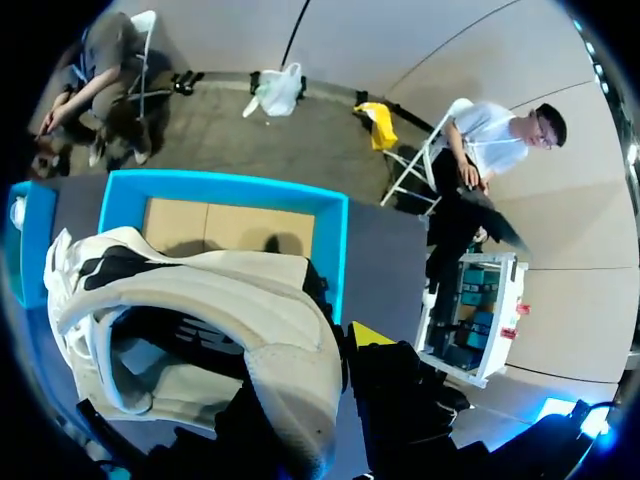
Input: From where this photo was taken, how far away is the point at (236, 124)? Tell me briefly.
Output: 106.0 centimetres from the camera.
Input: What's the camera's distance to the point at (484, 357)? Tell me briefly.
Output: 86.3 centimetres.
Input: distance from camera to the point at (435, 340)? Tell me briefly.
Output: Depth: 128.7 centimetres.
